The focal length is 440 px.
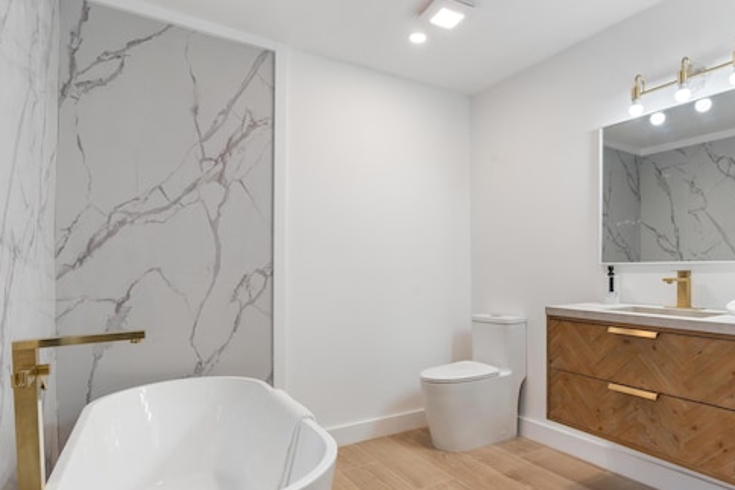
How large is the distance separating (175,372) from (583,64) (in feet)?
9.41

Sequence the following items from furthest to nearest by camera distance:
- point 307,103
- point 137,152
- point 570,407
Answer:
1. point 307,103
2. point 137,152
3. point 570,407

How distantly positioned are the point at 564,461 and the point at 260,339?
188 cm

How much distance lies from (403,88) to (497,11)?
3.13 feet

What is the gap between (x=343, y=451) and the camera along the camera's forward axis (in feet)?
8.77

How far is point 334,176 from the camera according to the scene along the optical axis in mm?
2875

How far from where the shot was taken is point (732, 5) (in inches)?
73.3

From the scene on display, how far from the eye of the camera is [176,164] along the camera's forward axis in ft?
8.07

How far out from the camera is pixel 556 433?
251cm

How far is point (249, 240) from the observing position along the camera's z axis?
2601mm

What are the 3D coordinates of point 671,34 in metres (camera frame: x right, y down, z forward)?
(1.51, -1.04, 2.10)

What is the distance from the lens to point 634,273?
7.34ft

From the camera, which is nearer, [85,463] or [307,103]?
[85,463]

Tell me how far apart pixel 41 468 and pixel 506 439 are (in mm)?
2382

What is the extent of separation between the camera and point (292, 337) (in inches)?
106

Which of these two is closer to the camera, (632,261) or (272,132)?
(632,261)

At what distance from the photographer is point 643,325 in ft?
5.63

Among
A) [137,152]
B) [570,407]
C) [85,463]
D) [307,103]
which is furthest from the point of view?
[307,103]

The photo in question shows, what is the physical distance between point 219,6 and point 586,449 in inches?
122

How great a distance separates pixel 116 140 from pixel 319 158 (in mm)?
1060

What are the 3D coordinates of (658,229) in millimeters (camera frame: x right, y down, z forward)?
(1505, -78, 2141)

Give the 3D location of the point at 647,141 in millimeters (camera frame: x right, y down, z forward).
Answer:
(1473, -540, 2206)
